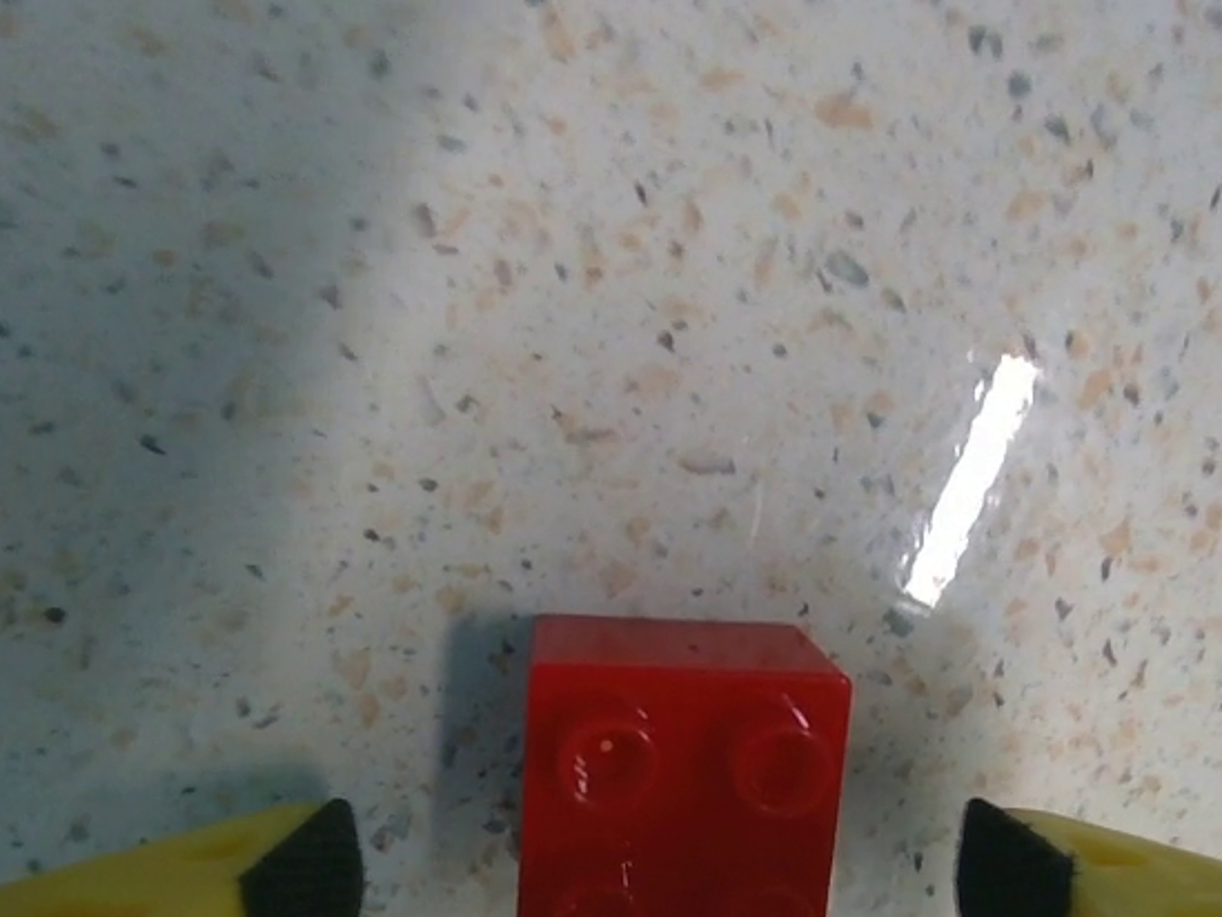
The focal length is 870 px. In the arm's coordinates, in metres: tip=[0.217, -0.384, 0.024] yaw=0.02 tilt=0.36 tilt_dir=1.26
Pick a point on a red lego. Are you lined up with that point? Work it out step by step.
Red lego: pixel (682, 824)
Where the gripper would land: (659, 851)
Gap right in the picture ≈ 0.001 m
Gap up in the picture ≈ 0.006 m
Picture right, in the arm's axes = (cos(yaw), sin(yaw)) = (cos(0.02), sin(0.02)) = (1.000, 0.020)
Picture up, in the arm's axes = (-sin(yaw), cos(yaw)) = (-0.020, 1.000)
Move = gap right × picture right + gap up × picture up = 0.001 × (1.000, 0.020) + 0.006 × (-0.020, 1.000) = (0.001, 0.006) m
Target = tip + move = (0.217, -0.384) + (0.001, 0.006) = (0.218, -0.378) m
Distance to move = √(0.001² + 0.006²) = 0.006 m
Lined up (within 0.02 m)? 0.006 < 0.02, so yes
